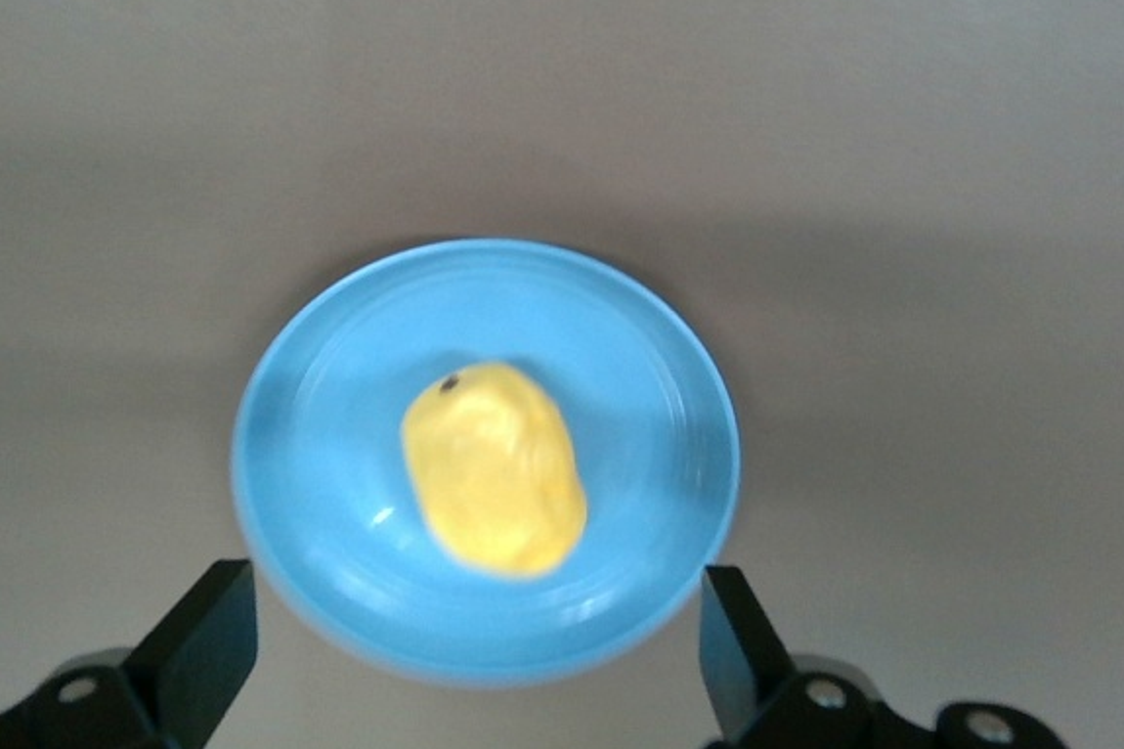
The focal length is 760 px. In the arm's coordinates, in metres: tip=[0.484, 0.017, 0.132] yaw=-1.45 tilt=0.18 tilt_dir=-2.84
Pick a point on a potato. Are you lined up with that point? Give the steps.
Potato: pixel (491, 466)
Going straight down, the gripper lands at: (490, 393)
Gap right in the picture ≈ -0.001 m
Gap up in the picture ≈ -0.024 m
Picture right, in the arm's axes = (cos(yaw), sin(yaw)) = (cos(-1.45), sin(-1.45)) = (0.121, -0.993)
Picture up, in the arm's axes = (-sin(yaw), cos(yaw)) = (0.993, 0.121)
Move = gap right × picture right + gap up × picture up = -0.001 × (0.121, -0.993) + (-0.024) × (0.993, 0.121) = (-0.024, -0.002) m
Target = tip + move = (0.484, 0.017) + (-0.024, -0.002) = (0.460, 0.015) m
Length of the move = √((-0.024)² + (-0.002)²) = 0.024 m
Lined up (within 0.02 m)? 0.024 ≥ 0.02, so no
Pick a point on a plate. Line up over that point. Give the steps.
Plate: pixel (315, 421)
Going straight down, the gripper lands at: (490, 393)
Gap right in the picture ≈ -0.070 m
Gap up in the picture ≈ -0.025 m
Picture right, in the arm's axes = (cos(yaw), sin(yaw)) = (cos(-1.45), sin(-1.45)) = (0.121, -0.993)
Picture up, in the arm's axes = (-sin(yaw), cos(yaw)) = (0.993, 0.121)
Move = gap right × picture right + gap up × picture up = -0.070 × (0.121, -0.993) + (-0.025) × (0.993, 0.121) = (-0.033, 0.066) m
Target = tip + move = (0.484, 0.017) + (-0.033, 0.066) = (0.451, 0.083) m
Length of the move = √((-0.033)² + 0.066²) = 0.074 m
Lined up before moving (within 0.02 m)? 0.074 ≥ 0.02, so no
